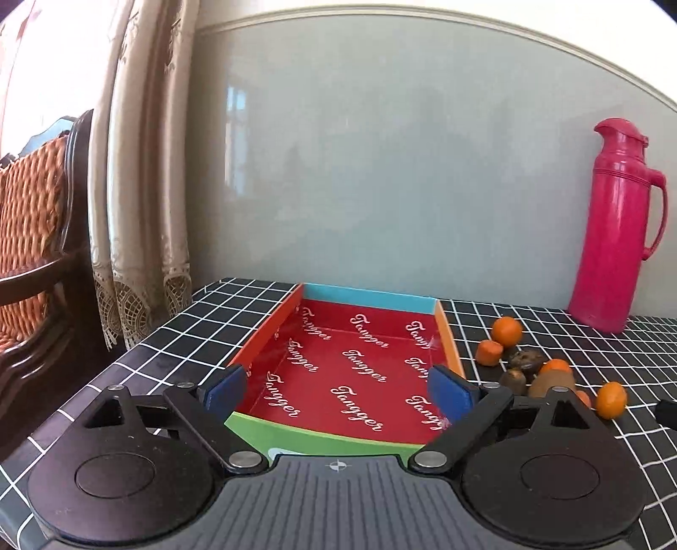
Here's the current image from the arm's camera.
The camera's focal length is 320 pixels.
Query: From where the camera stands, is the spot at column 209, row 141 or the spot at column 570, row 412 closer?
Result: the spot at column 570, row 412
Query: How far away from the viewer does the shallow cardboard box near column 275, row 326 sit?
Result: 29.9 cm
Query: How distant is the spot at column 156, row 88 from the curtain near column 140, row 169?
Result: 16.4 cm
